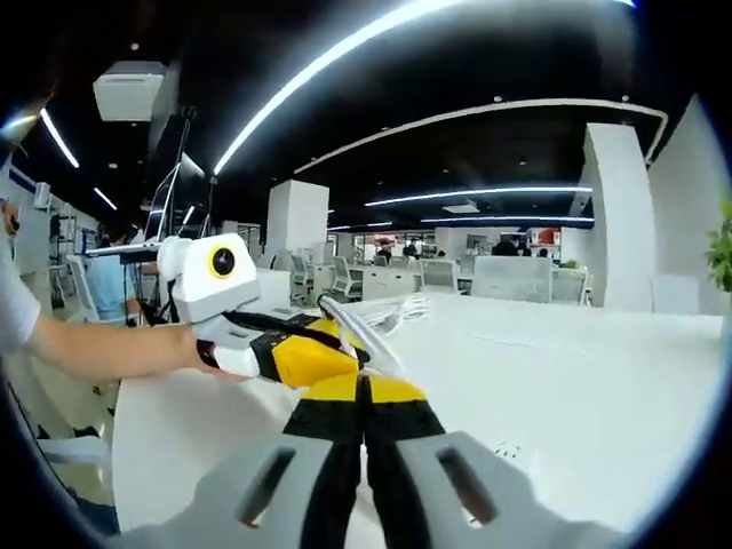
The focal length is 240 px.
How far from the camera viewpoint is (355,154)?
3.96 m

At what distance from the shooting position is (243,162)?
3968 mm

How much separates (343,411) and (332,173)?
16.790 feet

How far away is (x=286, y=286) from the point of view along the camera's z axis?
2.13 meters

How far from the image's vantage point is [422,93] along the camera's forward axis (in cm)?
221.2

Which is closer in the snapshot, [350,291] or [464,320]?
[464,320]

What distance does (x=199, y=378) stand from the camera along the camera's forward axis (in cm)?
23.4

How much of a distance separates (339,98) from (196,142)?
258.7cm

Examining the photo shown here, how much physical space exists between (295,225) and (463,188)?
140.89 inches

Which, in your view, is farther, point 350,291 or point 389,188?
point 389,188

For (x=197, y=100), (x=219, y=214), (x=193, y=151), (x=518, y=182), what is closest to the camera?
(x=197, y=100)

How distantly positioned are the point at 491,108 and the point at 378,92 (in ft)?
4.46

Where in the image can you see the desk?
[572,378]

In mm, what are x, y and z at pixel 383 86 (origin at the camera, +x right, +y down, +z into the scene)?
(213, -2128, 2163)

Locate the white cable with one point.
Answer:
[355, 326]

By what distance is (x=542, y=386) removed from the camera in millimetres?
224

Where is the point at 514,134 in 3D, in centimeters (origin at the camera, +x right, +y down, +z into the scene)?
(215.6, -199.0, 257.8)

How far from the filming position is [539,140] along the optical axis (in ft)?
8.17

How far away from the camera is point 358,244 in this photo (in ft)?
17.38
